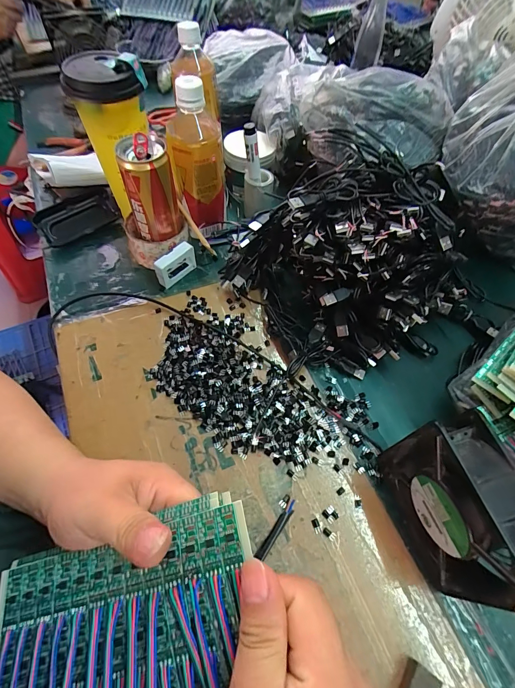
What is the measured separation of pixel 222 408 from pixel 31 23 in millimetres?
1123

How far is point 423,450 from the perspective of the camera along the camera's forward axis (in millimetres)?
310

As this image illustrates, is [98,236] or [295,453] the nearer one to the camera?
[295,453]

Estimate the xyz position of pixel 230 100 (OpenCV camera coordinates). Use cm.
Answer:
(-5.2, -46.5, 63.1)

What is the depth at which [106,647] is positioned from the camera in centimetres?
17.6

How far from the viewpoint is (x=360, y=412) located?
364 mm

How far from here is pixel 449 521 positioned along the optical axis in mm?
249

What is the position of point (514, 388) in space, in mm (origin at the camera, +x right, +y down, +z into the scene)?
(212, 36, 272)

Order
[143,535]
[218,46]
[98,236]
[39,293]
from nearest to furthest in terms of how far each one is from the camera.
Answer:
[143,535], [98,236], [218,46], [39,293]

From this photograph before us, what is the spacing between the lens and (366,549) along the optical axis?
0.964 feet

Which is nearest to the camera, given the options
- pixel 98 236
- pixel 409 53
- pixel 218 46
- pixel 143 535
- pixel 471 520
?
pixel 143 535

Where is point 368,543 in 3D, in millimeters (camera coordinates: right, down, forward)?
(100, 179, 296)

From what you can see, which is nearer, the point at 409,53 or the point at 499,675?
the point at 499,675

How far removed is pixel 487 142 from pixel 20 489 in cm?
57.3

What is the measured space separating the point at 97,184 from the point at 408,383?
0.528 metres

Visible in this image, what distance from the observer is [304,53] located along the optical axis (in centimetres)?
84.7

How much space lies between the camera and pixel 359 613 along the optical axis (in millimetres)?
270

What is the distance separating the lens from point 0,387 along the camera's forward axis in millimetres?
293

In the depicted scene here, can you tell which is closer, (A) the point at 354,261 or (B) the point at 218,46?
(A) the point at 354,261

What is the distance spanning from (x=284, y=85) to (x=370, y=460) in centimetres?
58.1

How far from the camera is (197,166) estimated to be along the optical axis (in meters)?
0.404

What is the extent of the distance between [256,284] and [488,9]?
728mm

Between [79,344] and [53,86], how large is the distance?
613 mm
